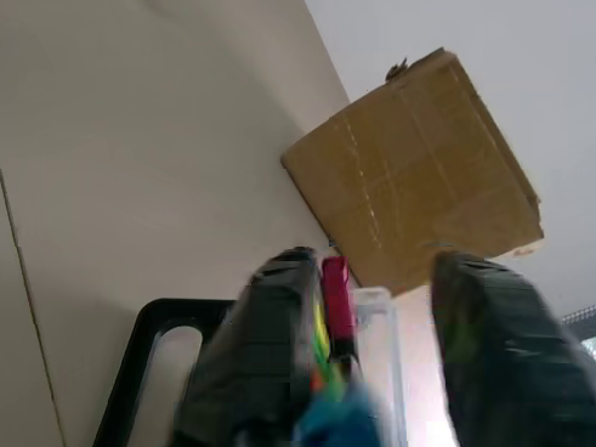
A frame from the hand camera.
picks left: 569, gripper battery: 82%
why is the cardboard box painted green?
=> it isn't green, it's plain brown
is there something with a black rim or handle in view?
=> yes, there's a black-rimmed object near the bottom of the view.
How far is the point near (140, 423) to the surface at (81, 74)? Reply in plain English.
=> approx 17.6 cm
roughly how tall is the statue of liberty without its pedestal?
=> about 46 metres
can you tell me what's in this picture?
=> a brown cardboard box stands on a pale surface, with a black-rimmed object, a clear container and some blurry colourful items near the dark gripper fingers.
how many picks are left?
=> there are 569 picks left.
